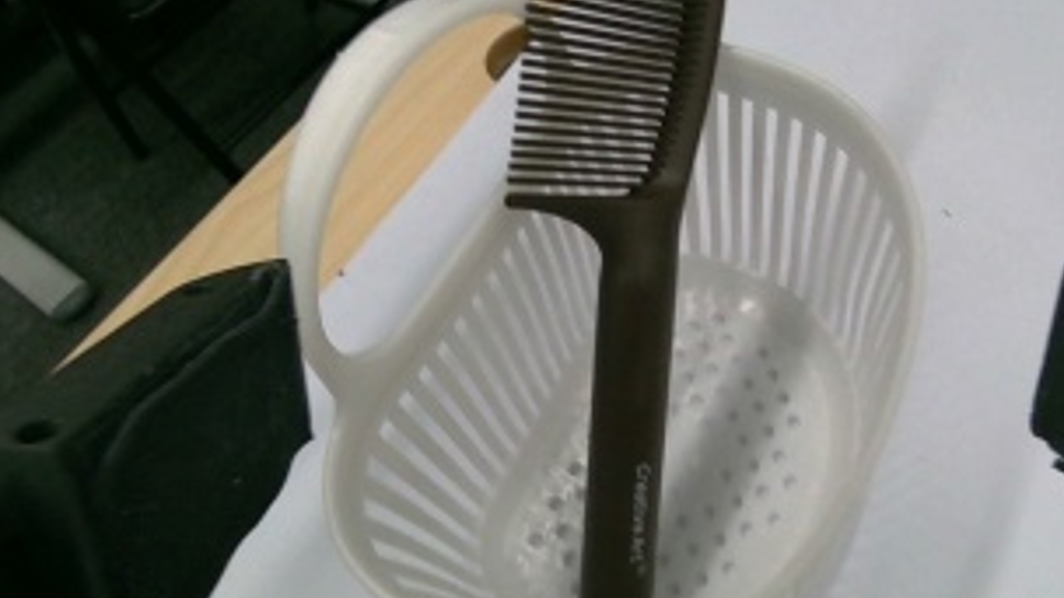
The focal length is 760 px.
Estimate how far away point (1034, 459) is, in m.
0.210
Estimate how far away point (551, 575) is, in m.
0.207
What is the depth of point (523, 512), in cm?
21.6
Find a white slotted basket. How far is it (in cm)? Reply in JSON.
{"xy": [463, 396], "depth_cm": 17.9}
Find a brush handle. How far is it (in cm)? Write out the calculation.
Location: (638, 260)
Opposite edges: (593, 427), (663, 432)
Apparent span = √((663 - 593)² + (432 - 427)²) = 70 px
True span ≈ 1.5 cm
Depth = focal length · true span / apparent span = 760 · 1.5 / 70 = 16.3 cm
